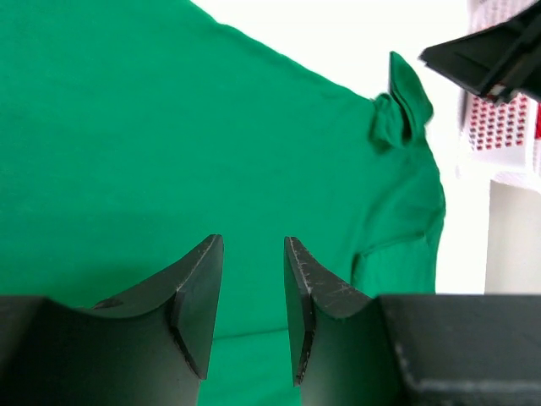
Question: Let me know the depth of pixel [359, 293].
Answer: About 0.085 meters from the camera.

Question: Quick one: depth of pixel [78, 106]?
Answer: Its depth is about 0.188 meters.

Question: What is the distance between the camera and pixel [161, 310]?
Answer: About 0.069 meters.

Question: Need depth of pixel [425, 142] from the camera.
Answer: Roughly 0.442 meters from the viewpoint.

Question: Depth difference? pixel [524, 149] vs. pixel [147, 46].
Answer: I'd say 0.245 meters.

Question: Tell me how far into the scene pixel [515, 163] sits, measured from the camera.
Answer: 0.467 meters or so.

